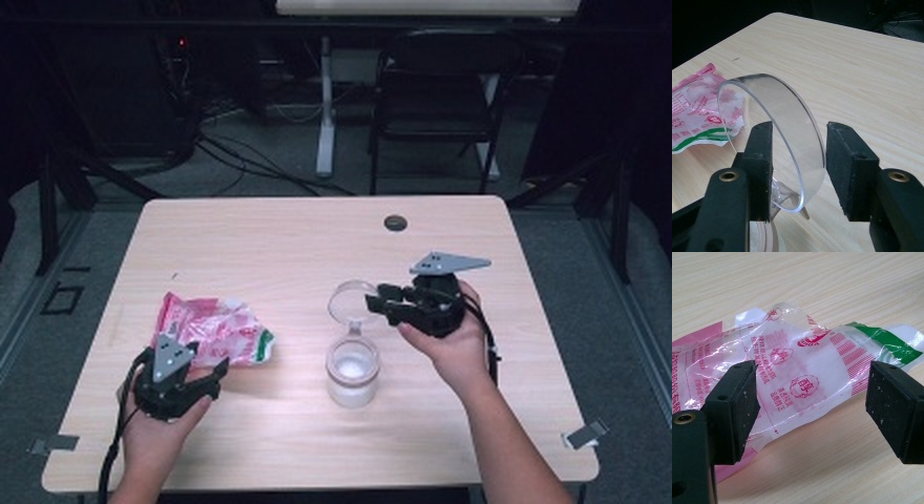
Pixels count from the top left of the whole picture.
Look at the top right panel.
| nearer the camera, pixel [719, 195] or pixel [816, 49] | pixel [719, 195] |
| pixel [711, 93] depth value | 34 centimeters |
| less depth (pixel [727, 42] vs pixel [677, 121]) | pixel [677, 121] |
